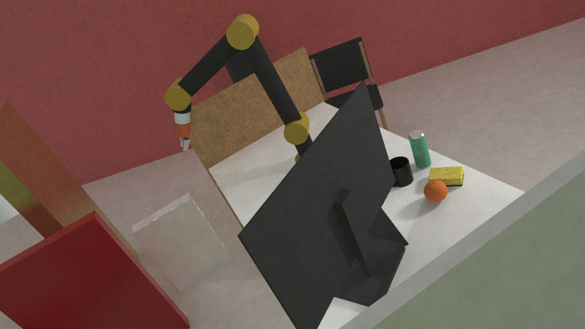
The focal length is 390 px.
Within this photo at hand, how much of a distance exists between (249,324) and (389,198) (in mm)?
1337

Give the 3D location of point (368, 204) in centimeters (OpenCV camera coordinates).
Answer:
(21.3, 11.3, 108.1)

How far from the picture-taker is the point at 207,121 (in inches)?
74.92

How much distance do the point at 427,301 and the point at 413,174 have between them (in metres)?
1.02

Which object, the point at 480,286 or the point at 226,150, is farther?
the point at 226,150

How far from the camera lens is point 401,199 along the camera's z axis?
1.27m

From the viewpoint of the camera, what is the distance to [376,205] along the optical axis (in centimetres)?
112.0

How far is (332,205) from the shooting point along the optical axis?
3.056 ft

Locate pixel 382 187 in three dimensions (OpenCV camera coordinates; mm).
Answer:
(270, 69, 1150)

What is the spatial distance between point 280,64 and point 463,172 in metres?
1.08

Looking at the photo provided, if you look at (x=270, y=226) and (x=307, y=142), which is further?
(x=307, y=142)

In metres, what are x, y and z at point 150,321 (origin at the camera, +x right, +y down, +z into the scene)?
(-0.816, 0.902, 2.215)

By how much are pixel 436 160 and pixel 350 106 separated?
0.54 meters

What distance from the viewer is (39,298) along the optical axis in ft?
6.25

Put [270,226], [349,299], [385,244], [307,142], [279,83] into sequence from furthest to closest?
[307,142]
[279,83]
[385,244]
[349,299]
[270,226]

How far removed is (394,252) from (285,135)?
0.67 m

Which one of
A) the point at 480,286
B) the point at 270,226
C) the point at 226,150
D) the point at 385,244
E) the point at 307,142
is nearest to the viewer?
the point at 480,286

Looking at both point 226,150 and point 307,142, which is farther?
point 226,150

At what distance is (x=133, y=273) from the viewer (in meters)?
2.07

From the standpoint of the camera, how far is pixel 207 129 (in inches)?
75.52

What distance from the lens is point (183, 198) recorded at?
2458 mm

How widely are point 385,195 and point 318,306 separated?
42.0 cm

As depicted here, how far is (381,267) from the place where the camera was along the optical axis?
106.4cm
